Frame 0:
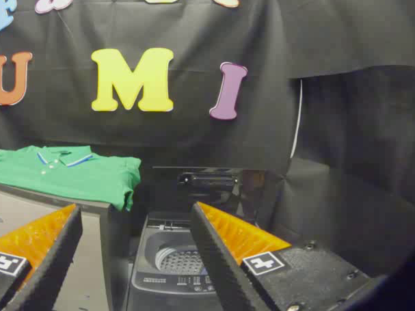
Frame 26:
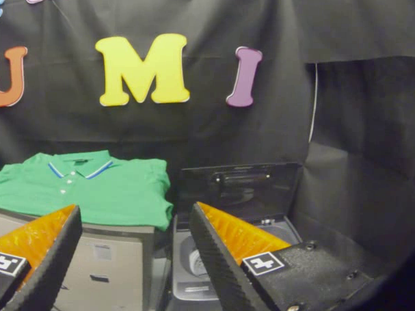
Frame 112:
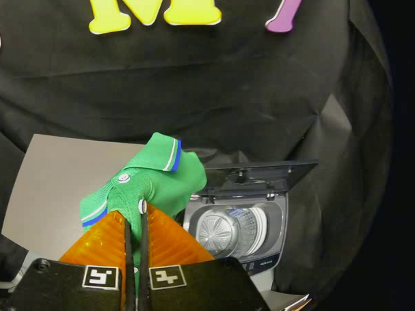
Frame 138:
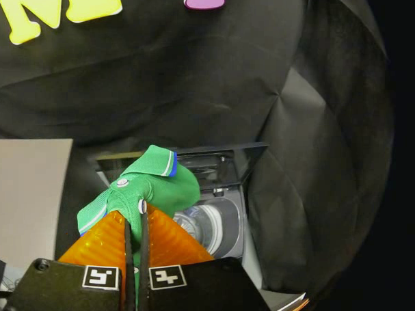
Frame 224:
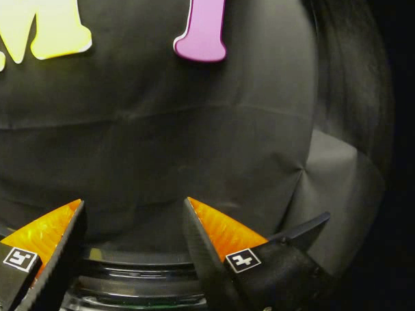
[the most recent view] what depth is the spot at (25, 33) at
267 millimetres from the camera.
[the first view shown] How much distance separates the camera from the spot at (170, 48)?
Approximately 869 millimetres.
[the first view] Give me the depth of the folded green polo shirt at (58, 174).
Maybe 422 millimetres.
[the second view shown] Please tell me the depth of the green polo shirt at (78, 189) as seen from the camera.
374 millimetres, roughly.
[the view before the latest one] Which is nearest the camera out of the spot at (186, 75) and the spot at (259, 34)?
The spot at (259, 34), I think.
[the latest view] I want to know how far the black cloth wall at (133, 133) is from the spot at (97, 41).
Estimated: 239 millimetres.
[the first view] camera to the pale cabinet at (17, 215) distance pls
334 millimetres, roughly.
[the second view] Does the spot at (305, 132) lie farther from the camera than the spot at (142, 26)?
Yes
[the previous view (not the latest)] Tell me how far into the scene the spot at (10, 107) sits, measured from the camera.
The depth is 565 millimetres.
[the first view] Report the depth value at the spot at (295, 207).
Approximately 942 millimetres.
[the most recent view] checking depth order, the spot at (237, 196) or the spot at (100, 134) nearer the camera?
The spot at (100, 134) is nearer the lens.
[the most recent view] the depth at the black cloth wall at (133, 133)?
454 millimetres, roughly.
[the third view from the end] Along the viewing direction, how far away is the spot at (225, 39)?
528 millimetres.
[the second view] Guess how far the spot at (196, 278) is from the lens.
Looks like 487 millimetres.
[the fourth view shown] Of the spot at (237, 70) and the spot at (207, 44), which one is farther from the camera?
The spot at (237, 70) is more distant.
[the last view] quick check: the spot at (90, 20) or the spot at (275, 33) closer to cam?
the spot at (90, 20)
